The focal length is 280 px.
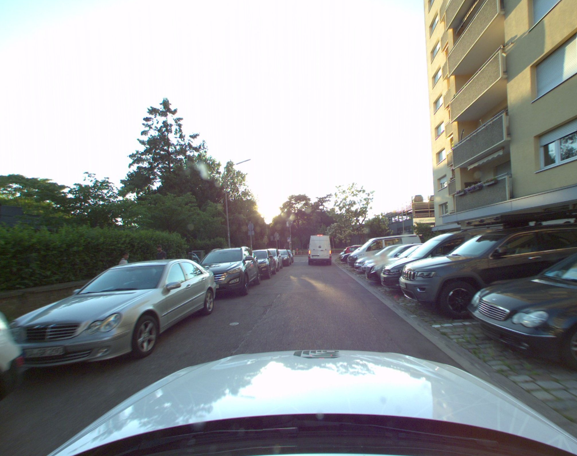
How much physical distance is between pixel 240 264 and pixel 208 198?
2846cm

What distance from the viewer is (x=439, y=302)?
5376 millimetres

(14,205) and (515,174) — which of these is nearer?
(515,174)

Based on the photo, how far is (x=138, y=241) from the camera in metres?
12.9

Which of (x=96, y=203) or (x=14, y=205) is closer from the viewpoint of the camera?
(x=96, y=203)

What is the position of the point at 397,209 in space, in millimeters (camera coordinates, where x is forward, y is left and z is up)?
(57640, -23385, 3900)

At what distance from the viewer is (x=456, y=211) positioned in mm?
15717

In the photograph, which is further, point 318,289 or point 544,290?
point 318,289

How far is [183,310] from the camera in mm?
5656

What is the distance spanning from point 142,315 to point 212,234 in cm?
2621

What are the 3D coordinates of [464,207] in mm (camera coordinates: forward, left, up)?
(14862, -9909, 1116)

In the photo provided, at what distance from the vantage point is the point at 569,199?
8.13m

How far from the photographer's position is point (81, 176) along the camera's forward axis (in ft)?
50.4

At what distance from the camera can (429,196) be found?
49018mm

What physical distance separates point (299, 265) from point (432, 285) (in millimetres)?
18530

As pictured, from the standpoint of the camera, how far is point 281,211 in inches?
2768

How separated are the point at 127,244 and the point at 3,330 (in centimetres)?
1027

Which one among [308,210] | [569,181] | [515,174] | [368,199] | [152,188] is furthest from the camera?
[308,210]

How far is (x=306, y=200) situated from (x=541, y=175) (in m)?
62.1

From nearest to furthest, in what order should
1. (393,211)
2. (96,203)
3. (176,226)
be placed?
(96,203) → (176,226) → (393,211)

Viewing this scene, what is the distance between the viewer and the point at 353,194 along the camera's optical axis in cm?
4971

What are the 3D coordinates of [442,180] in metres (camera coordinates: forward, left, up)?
(28.45, -16.42, 4.97)

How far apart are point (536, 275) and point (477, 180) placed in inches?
552
